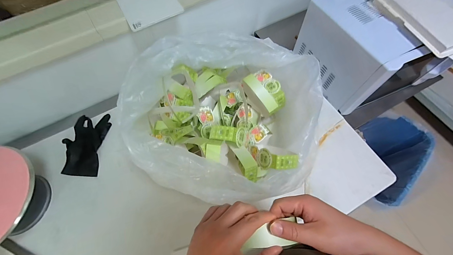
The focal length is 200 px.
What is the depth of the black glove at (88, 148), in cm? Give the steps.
Opposite edges: (87, 116), (71, 175)
True size ≈ 22.1 cm
Size in the image = √((87 - 71)² + (175 - 116)²) = 61 px
Distance = focal length · true size / size in the image = 200 · 22.1 / 61 = 72.5 cm
